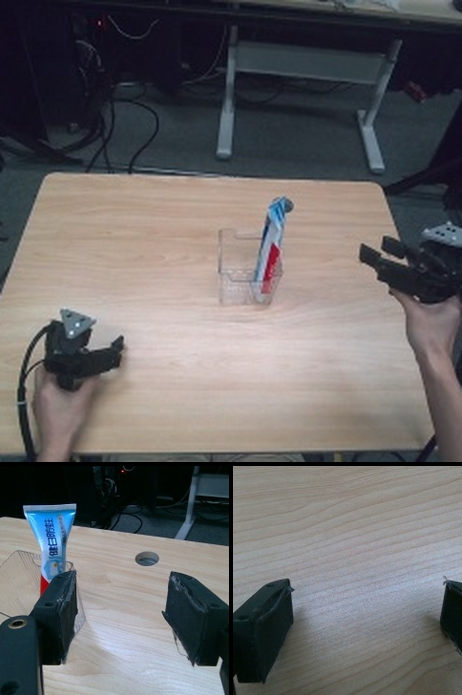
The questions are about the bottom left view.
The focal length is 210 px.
The distance between the lens and the box at 6,584 is 300 mm.
The 3D distance between the box at 6,584 and the point at 115,631 comes to 179 mm.
Relative to the camera, the point at 6,631 sits at a depth of 62 mm.
From the viewpoint of this photo, the tube at 52,541 is 230 mm away.
The point at 107,587 lies at roughly 393 mm from the camera.
The point at 90,559 lies at roughly 463 mm from the camera.
